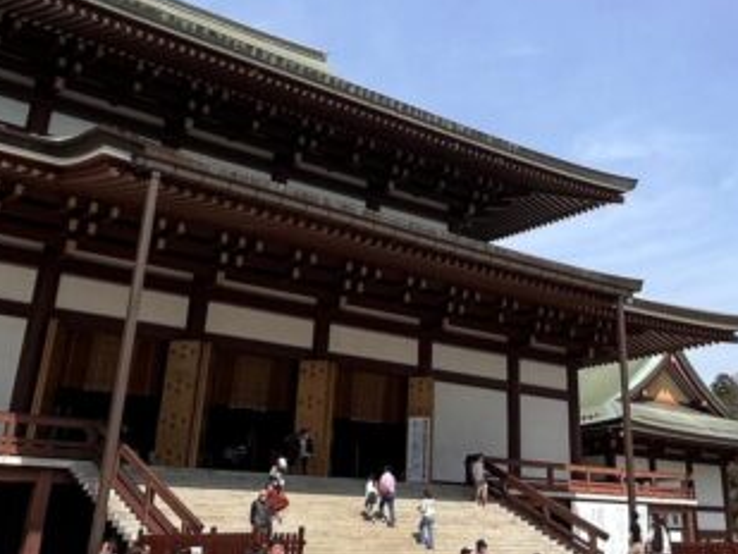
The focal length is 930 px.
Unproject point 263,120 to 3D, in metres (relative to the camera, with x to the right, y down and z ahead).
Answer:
(-2.11, -3.43, 20.08)

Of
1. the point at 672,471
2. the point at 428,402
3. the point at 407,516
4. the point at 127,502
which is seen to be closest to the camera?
the point at 127,502

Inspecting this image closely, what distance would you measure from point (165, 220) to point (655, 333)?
11.8m

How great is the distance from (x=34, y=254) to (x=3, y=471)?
3755mm

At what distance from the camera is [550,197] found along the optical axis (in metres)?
23.2

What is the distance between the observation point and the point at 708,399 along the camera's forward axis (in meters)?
33.9

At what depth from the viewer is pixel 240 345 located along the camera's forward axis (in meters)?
18.4

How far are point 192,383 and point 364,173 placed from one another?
685 centimetres

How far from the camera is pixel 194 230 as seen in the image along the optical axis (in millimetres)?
17097

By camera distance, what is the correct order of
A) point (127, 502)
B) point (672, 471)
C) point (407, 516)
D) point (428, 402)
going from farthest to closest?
point (672, 471)
point (428, 402)
point (407, 516)
point (127, 502)

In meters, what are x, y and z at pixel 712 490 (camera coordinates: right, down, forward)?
(11.32, 6.86, 29.60)

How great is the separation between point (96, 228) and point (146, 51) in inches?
140

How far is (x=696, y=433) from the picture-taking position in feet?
92.4

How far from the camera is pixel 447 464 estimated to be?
2053 centimetres

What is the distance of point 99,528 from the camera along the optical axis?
12184mm

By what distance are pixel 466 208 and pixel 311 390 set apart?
704 centimetres

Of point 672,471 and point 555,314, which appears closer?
point 555,314

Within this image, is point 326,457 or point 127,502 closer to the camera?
point 127,502

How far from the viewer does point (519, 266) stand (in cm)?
1808

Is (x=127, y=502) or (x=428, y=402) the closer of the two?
(x=127, y=502)

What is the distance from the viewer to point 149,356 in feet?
58.2

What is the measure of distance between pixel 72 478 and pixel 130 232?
422cm

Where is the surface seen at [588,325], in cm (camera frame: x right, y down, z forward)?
(533, 111, 2160)
